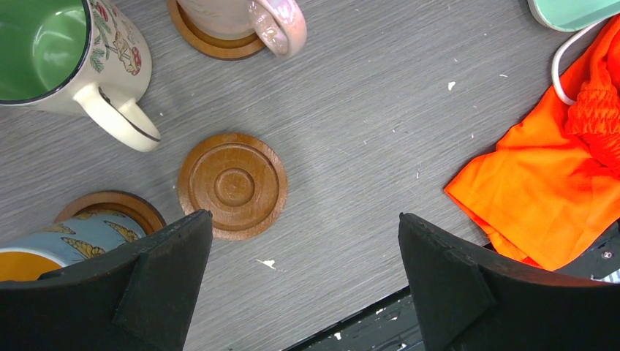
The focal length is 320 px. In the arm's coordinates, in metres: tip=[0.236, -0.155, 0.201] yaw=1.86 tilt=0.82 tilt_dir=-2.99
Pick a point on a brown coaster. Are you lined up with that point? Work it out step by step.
Brown coaster: at (233, 184)
Where the gripper would land if it went straight down: (282, 183)
Gap right in the image ≈ -0.049 m
Gap up in the image ≈ -0.001 m
Image right, in the arm's axes = (cos(yaw), sin(yaw)) = (cos(1.86), sin(1.86)) = (-0.285, 0.958)
Image up, in the arm's axes = (-sin(yaw), cos(yaw)) = (-0.958, -0.285)
Move = gap right · image right + gap up · image up = -0.049 · (-0.285, 0.958) + (-0.001) · (-0.958, -0.285) = (0.015, -0.047) m
Goal = tip + move = (0.236, -0.155) + (0.015, -0.047) = (0.251, -0.202) m
Length of the move = √(0.015² + (-0.047)²) = 0.049 m
Lined up (within 0.02 m)? 0.049 ≥ 0.02, so no
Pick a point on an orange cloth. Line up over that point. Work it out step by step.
Orange cloth: at (537, 191)
Where the gripper would land if it went straight down: (282, 183)
Gap right in the image ≈ 0.283 m
Gap up in the image ≈ -0.013 m
Image right, in the arm's axes = (cos(yaw), sin(yaw)) = (cos(1.86), sin(1.86)) = (-0.285, 0.958)
Image up, in the arm's axes = (-sin(yaw), cos(yaw)) = (-0.958, -0.285)
Move = gap right · image right + gap up · image up = 0.283 · (-0.285, 0.958) + (-0.013) · (-0.958, -0.285) = (-0.068, 0.275) m
Goal = tip + move = (0.236, -0.155) + (-0.068, 0.275) = (0.168, 0.120) m
Length of the move = √((-0.068)² + 0.275²) = 0.283 m
Lined up already (within 0.02 m)? 0.283 ≥ 0.02, so no
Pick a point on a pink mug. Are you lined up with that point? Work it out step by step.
Pink mug: at (229, 20)
Where the gripper would land if it went straight down: (282, 183)
Gap right in the image ≈ -0.044 m
Gap up in the image ≈ 0.135 m
Image right, in the arm's axes = (cos(yaw), sin(yaw)) = (cos(1.86), sin(1.86)) = (-0.285, 0.958)
Image up, in the arm's axes = (-sin(yaw), cos(yaw)) = (-0.958, -0.285)
Move = gap right · image right + gap up · image up = -0.044 · (-0.285, 0.958) + 0.135 · (-0.958, -0.285) = (-0.117, -0.081) m
Goal = tip + move = (0.236, -0.155) + (-0.117, -0.081) = (0.119, -0.236) m
Length of the move = √((-0.117)² + (-0.081)²) = 0.142 m
Lined up (within 0.02 m)? 0.142 ≥ 0.02, so no
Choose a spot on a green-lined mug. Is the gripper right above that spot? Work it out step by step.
Green-lined mug: at (101, 80)
Where the gripper would land if it went straight down: (282, 183)
Gap right in the image ≈ -0.130 m
Gap up in the image ≈ 0.082 m
Image right, in the arm's axes = (cos(yaw), sin(yaw)) = (cos(1.86), sin(1.86)) = (-0.285, 0.958)
Image up, in the arm's axes = (-sin(yaw), cos(yaw)) = (-0.958, -0.285)
Move = gap right · image right + gap up · image up = -0.130 · (-0.285, 0.958) + 0.082 · (-0.958, -0.285) = (-0.042, -0.148) m
Goal = tip + move = (0.236, -0.155) + (-0.042, -0.148) = (0.194, -0.303) m
Length of the move = √((-0.042)² + (-0.148)²) = 0.154 m
Lined up (within 0.02 m)? 0.154 ≥ 0.02, so no
